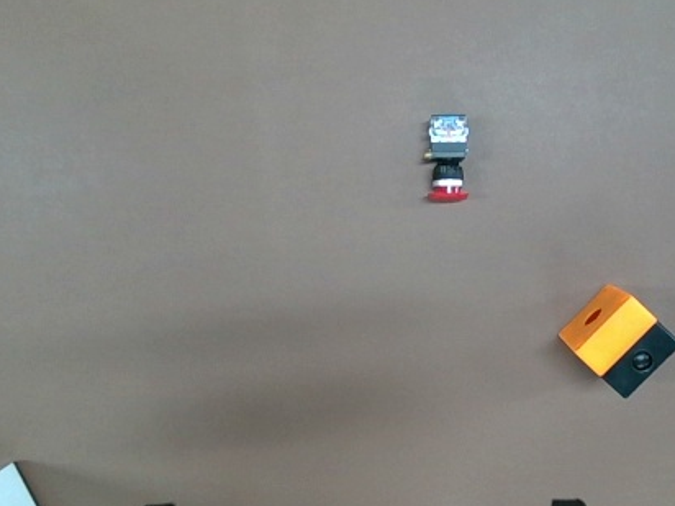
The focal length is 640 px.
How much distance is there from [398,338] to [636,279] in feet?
0.80

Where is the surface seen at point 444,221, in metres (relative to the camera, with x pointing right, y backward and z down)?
(0.106, -0.617, -0.030)

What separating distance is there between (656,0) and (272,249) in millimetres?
434

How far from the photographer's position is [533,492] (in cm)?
63.3

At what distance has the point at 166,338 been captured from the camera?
26.26 inches

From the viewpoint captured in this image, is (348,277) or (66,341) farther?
(66,341)

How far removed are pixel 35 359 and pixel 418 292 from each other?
404mm

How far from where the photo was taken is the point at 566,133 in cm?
59.3

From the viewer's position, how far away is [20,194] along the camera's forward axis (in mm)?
671

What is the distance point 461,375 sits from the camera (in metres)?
0.63

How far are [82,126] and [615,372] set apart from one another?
1.831 ft

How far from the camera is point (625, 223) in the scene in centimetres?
59.3

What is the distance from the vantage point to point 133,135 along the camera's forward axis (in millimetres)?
650

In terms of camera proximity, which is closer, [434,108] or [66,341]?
[434,108]

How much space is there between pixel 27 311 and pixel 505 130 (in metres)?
0.52

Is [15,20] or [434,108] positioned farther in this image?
[15,20]

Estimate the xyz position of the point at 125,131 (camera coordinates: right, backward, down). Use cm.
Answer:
(-20.5, -65.1, -11.8)

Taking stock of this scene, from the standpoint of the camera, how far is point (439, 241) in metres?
0.62

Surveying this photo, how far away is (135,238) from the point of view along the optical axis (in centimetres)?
66.0

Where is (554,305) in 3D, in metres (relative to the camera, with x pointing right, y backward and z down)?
(0.216, -0.610, 0.052)

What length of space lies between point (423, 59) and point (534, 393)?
348 millimetres
